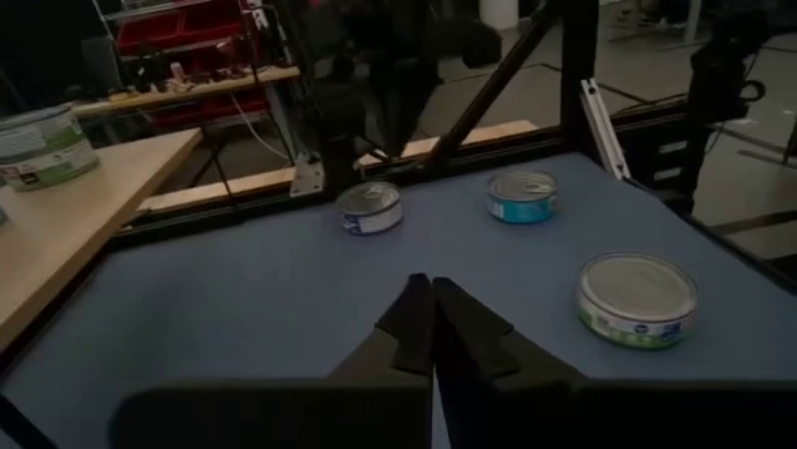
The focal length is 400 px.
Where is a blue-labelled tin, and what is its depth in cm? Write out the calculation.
Pixel: (521, 203)
Opposite edges: (488, 197), (556, 197)
Apparent span = 556 − 488 = 68 px
Actual span ≈ 7.7 cm
Distance = focal length × actual span ÷ apparent span = 400 × 7.7 ÷ 68 = 45.3 cm
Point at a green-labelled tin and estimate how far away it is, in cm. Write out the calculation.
Pixel: (47, 155)
Opposite edges: (36, 112), (53, 183)
Apparent span = √((53 − 36)² + (183 − 112)²) = 73 px
Actual span ≈ 7.3 cm
Distance = focal length × actual span ÷ apparent span = 400 × 7.3 ÷ 73 = 40.0 cm
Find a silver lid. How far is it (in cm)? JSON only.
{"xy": [635, 286], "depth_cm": 31.7}
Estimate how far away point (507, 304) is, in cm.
36.8
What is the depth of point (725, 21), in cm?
57.4
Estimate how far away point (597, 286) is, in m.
0.323
